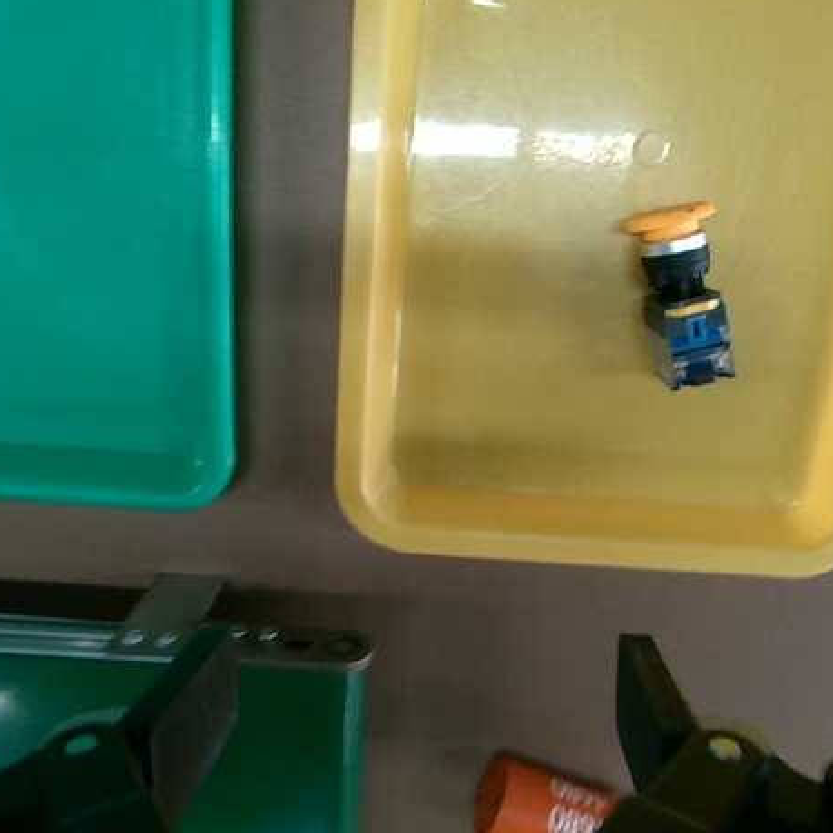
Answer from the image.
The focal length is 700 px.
how much do i slide the jaws over and up or down so they're lined up on the orange cylinder
In mm, please. Roughly is fine. Return JSON. Positive means left and down.
Answer:
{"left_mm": -37, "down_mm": 179}
can u tell if the yellow tray at pixel (539, 102) is left or right of gripper
Return JSON.
Answer:
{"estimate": "right"}
Should the arm shift up or down, in the image from its camera, to be aimed at the green tray at pixel (64, 88)? Return JSON.
Answer:
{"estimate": "up"}
